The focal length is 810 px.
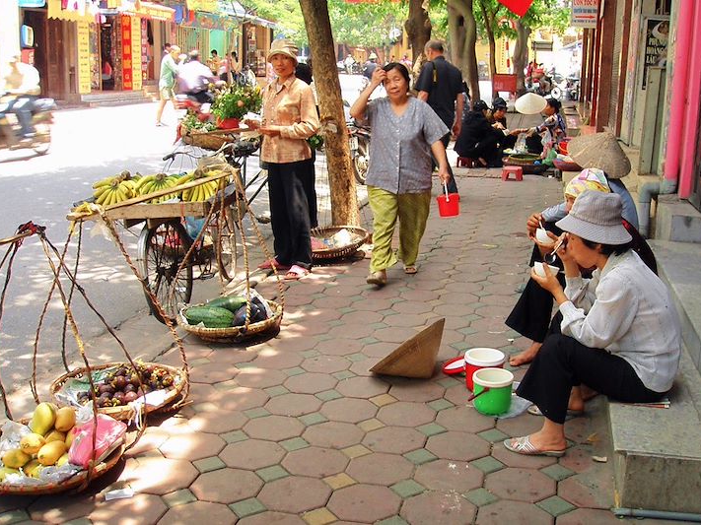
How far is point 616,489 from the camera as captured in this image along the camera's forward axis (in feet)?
10.6

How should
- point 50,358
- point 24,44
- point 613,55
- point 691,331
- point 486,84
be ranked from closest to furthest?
point 691,331 → point 50,358 → point 613,55 → point 24,44 → point 486,84

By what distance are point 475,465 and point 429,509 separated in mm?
421

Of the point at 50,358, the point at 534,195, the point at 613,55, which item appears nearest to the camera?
the point at 50,358

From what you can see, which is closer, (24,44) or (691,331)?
(691,331)

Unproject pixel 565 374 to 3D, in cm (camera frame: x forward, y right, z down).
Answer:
(345, 92, 48)

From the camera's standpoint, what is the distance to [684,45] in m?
6.18

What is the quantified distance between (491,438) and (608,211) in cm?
120

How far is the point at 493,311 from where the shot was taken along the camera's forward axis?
18.6ft

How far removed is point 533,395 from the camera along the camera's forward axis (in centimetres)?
356

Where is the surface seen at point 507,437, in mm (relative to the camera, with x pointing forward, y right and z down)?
(3829, 741, 829)

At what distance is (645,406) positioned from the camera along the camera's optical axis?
3.41 meters

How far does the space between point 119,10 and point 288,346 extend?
23635 mm

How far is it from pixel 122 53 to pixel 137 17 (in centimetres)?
140

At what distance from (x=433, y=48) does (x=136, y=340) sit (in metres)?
6.21

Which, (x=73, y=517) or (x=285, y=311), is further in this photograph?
(x=285, y=311)

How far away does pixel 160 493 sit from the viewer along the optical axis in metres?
3.37

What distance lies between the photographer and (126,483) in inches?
136

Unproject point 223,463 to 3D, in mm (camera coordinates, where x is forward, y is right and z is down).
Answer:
(3618, -567, 897)

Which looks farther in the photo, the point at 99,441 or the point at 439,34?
the point at 439,34

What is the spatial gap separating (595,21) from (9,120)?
13.6 m

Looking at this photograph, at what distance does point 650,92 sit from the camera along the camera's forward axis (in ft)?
23.6

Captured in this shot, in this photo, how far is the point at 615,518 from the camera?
3.12 metres
